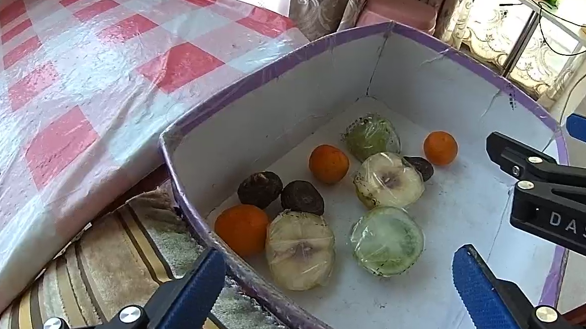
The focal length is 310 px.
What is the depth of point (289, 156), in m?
0.321
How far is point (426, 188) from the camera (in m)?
0.333
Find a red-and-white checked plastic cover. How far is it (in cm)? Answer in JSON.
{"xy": [92, 23], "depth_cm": 23.9}
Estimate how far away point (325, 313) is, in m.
0.225
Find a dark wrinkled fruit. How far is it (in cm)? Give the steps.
Position in the image: (300, 195)
Opposite edges: (282, 192), (323, 200)
Size in pixels = √((323 - 282)² + (200 - 192)²) = 42 px
Actual size ≈ 3.7 cm
Distance from the camera = focal length · actual size / size in pixels = 310 · 3.7 / 42 = 27.3 cm
